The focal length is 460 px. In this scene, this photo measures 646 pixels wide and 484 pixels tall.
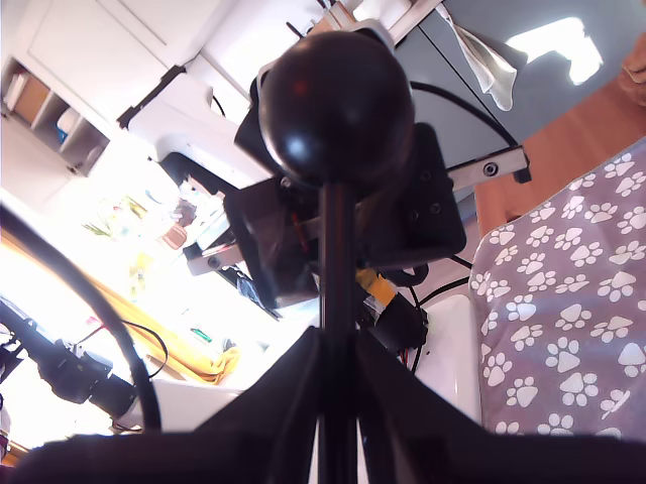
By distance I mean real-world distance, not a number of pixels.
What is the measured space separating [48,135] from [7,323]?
3.082 m

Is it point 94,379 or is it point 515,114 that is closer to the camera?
point 94,379

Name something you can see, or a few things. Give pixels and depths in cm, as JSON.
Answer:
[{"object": "spoon", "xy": [335, 112], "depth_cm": 12.0}]

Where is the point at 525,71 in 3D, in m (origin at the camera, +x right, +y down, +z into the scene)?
(0.853, -0.756, 2.003)

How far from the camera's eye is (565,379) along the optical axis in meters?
0.388

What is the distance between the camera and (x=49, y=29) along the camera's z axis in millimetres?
2695

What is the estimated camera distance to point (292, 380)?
96 mm

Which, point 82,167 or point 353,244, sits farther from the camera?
point 82,167

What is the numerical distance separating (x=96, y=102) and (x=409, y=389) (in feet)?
10.769

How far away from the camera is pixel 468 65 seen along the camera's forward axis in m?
2.053

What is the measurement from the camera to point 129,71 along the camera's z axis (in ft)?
9.096

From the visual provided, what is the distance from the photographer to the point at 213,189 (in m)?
0.505

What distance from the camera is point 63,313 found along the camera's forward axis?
3.030 meters

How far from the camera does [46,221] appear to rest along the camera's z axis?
328.9cm

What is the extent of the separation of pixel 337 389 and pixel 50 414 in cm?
301.0

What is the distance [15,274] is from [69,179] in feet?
2.560

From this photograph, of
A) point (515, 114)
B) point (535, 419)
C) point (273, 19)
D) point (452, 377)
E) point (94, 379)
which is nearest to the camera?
point (535, 419)

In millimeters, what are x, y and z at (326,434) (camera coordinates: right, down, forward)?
(-1, 48, 115)
